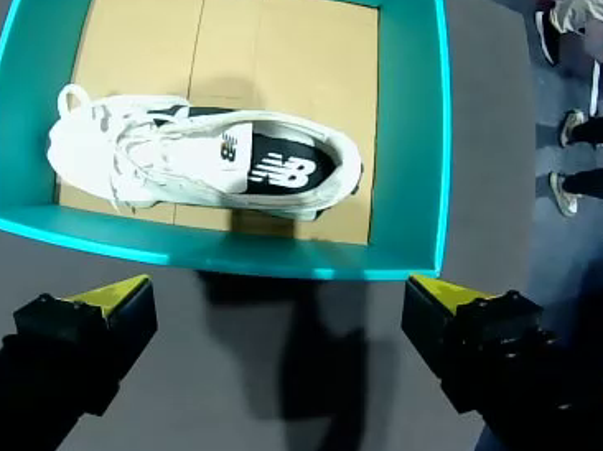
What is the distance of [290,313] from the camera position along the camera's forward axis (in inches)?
15.04

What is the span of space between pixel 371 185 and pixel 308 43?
0.573 ft

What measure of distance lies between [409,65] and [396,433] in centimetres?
47.8

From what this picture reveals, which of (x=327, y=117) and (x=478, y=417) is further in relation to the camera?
(x=478, y=417)

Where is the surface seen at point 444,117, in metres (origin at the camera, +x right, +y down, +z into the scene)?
(0.112, -0.080, 0.247)

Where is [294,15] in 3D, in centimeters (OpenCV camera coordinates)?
(-0.6, -23.6, 34.5)

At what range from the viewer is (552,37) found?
1.352m

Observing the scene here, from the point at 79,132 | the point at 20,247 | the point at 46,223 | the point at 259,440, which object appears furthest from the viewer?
the point at 259,440

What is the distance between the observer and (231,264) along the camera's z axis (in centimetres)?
22.6

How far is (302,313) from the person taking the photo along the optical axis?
0.385 metres

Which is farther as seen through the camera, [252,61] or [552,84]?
[552,84]

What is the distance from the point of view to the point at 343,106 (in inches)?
14.49

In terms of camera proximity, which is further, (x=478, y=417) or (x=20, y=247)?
(x=478, y=417)

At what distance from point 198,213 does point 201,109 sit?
0.116 m

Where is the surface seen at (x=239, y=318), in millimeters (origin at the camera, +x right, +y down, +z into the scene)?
(-66, 104, 372)

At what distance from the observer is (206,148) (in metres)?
0.249

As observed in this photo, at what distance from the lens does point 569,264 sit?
1493 millimetres

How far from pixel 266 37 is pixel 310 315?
31.4 cm

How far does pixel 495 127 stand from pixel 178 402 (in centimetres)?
54.1

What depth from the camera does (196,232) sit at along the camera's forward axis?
32.3 cm

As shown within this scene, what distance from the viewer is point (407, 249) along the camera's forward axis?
11.88 inches

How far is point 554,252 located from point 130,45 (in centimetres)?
190.7

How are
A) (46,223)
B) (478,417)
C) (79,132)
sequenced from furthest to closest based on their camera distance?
(478,417) > (79,132) > (46,223)
